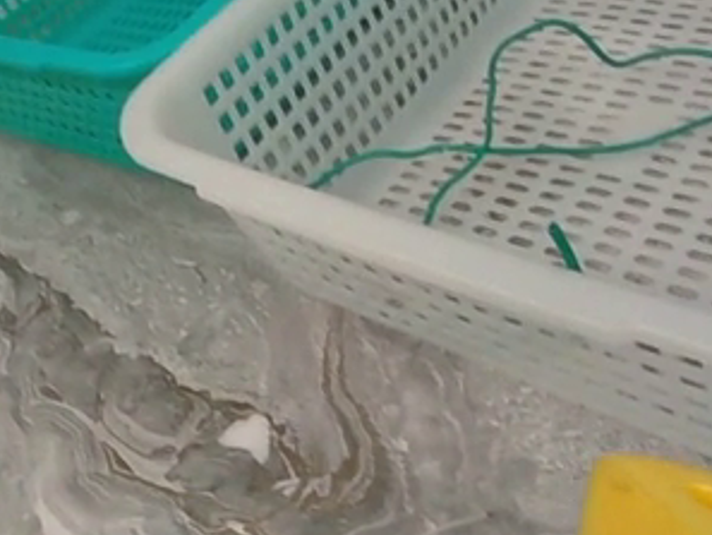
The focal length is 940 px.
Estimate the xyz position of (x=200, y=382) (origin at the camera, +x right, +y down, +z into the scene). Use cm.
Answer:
(-6.3, 4.6, 38.0)

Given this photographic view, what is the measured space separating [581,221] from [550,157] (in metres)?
0.041

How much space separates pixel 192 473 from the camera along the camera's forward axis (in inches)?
13.79

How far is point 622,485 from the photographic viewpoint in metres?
0.092

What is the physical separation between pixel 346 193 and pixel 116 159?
135 mm

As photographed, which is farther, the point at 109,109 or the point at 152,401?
the point at 109,109

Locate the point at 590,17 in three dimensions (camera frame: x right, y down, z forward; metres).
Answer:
(0.120, -0.129, 0.491)

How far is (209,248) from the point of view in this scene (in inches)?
17.10

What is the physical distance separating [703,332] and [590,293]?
26 millimetres

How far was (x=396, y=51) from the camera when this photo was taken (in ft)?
1.453

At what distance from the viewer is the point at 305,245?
0.332 metres

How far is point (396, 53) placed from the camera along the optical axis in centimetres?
44.3

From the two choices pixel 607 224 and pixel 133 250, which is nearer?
pixel 607 224

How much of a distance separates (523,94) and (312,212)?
8.35 inches

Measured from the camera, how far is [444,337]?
34.5 cm

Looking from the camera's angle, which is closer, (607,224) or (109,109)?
(607,224)

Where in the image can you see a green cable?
(605, 121)

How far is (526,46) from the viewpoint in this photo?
484 millimetres
